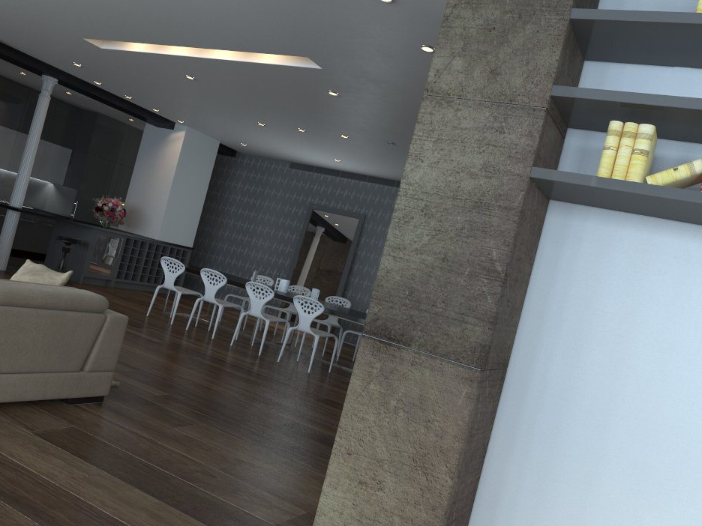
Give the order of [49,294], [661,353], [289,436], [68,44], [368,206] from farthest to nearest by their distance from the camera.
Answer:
1. [368,206]
2. [68,44]
3. [289,436]
4. [49,294]
5. [661,353]

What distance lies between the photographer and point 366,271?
11730 mm

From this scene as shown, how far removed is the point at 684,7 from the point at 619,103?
68 cm

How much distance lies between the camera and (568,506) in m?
2.64

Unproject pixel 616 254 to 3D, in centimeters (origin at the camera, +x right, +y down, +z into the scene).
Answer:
(107, -3, 268)

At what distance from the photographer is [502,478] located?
9.08 ft

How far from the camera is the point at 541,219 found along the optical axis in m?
2.77

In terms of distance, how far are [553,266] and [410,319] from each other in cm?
67

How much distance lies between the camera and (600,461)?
2610 millimetres

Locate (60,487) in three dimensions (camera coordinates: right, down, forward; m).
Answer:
(-1.28, 0.99, 2.93)

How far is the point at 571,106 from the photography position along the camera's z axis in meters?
2.54

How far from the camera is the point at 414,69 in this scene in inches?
217

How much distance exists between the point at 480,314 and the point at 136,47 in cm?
615

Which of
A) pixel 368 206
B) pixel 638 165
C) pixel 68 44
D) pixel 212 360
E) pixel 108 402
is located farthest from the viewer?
pixel 368 206

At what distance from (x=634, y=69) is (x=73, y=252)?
964cm

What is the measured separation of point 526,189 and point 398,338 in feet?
2.46

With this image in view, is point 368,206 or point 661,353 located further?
point 368,206

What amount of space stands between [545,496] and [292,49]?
4395mm

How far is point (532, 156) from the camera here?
2470 mm

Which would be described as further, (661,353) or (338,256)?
(338,256)

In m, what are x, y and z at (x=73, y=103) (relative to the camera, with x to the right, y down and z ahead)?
(-5.15, -2.97, 12.32)

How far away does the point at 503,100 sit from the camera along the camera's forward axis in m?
2.55

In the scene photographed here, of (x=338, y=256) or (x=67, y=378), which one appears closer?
(x=67, y=378)
